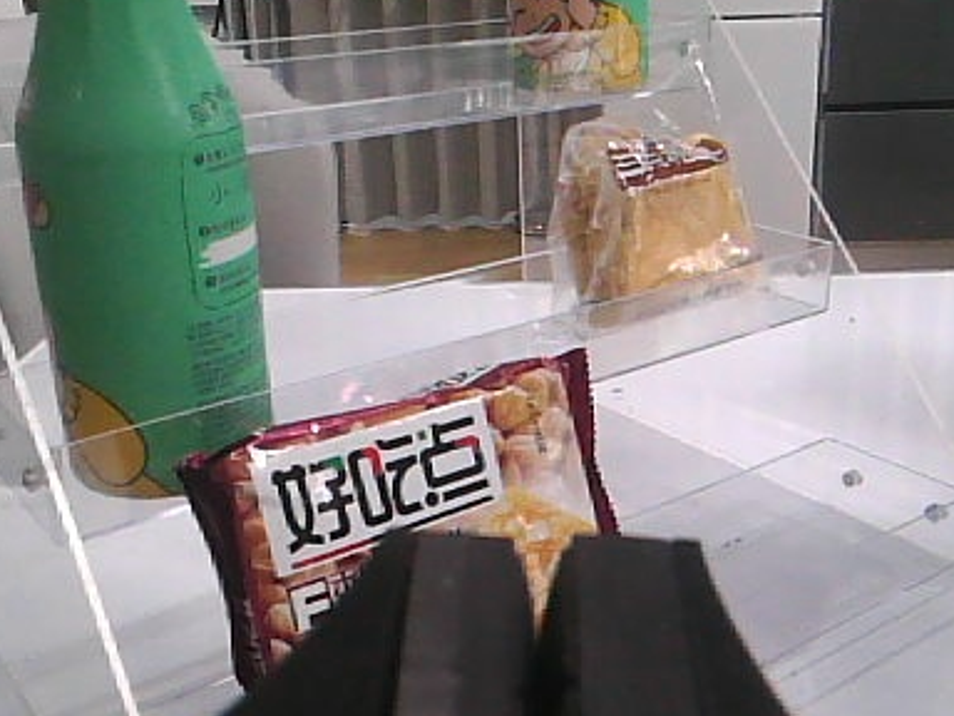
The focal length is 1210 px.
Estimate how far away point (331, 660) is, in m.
0.09
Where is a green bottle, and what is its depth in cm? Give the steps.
Position in the image: (130, 128)
Edges: (22, 160), (241, 128)
Size in pixels = √((241 - 22)² + (160 - 128)²) = 221 px
Actual size ≈ 6.2 cm
Depth = focal length · actual size / size in pixels = 1210 · 6.2 / 221 = 33.9 cm
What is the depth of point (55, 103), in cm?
34.6
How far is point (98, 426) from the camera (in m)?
0.37
